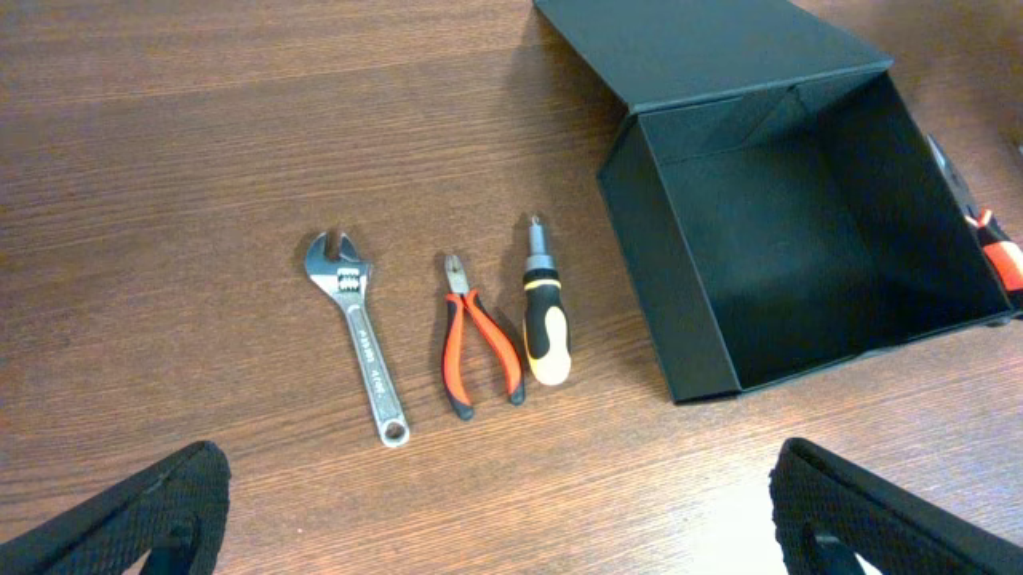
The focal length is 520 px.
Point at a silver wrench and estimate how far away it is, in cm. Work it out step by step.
Location: (360, 333)
Opposite edges: (322, 233), (409, 428)
Span in the image = sqrt((409 - 322)**2 + (428 - 233)**2) = 214 px
Physical span ~ 14.3 cm
Distance from the camera = focal length * physical span / span in the image = 520 * 14.3 / 214 = 34.7 cm
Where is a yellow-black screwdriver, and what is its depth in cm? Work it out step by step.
Location: (544, 304)
Opposite edges: (544, 224), (548, 385)
Span in the image = sqrt((548 - 544)**2 + (385 - 224)**2) = 161 px
Physical span ~ 11.5 cm
Distance from the camera = focal length * physical span / span in the image = 520 * 11.5 / 161 = 37.1 cm
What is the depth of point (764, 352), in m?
0.376
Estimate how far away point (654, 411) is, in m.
0.357
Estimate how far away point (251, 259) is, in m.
0.352
